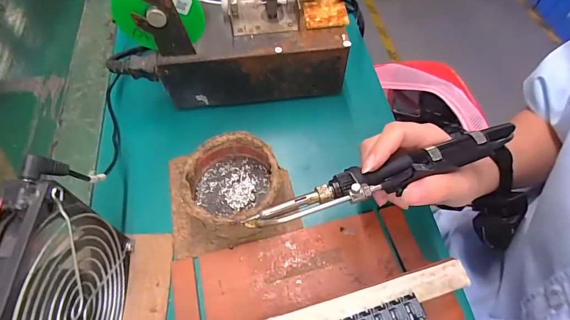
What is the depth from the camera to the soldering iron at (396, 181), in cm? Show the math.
Edge pixels: (244, 221), (512, 138)
Real span across the line of sight ≈ 19.3 cm
Span in pixels = sqrt((512 - 244)^2 + (221 - 138)^2) = 281 px
Focal length ≈ 330 px
Distance from the camera = focal length * real span / span in pixels = 330 * 19.3 / 281 = 22.7 cm
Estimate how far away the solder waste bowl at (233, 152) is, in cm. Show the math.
Edge pixels: (183, 177), (281, 176)
Real span across the line of sight ≈ 8.6 cm
Span in pixels = sqrt((281 - 183)^2 + (177 - 176)^2) = 98 px
Distance from the camera = focal length * real span / span in pixels = 330 * 8.6 / 98 = 29.0 cm
